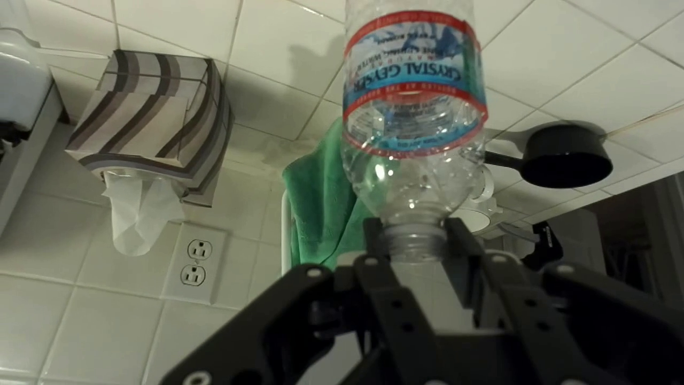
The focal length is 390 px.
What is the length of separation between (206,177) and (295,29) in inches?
7.73

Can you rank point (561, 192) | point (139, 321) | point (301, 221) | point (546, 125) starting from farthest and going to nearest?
point (561, 192) > point (139, 321) > point (546, 125) > point (301, 221)

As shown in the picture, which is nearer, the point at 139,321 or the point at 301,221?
the point at 301,221

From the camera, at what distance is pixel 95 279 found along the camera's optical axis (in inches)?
20.62

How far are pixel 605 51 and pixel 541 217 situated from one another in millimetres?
396

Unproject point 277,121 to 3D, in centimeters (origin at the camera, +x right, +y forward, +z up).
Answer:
(-9.0, 52.3, 9.8)

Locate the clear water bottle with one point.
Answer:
(412, 182)

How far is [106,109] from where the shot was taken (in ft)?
1.318

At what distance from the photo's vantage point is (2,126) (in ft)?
1.438

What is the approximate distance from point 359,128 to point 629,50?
33.7cm

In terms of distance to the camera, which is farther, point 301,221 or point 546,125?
point 546,125

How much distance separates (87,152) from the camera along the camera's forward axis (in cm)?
38.2

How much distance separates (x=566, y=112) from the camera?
438 mm

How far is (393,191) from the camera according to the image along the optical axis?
0.153 meters

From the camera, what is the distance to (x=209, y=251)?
59.0 cm

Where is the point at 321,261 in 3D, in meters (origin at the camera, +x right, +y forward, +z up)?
(-0.018, 0.307, -0.052)

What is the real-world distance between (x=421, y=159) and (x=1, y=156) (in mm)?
508

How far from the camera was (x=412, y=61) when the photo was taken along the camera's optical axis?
0.499 feet
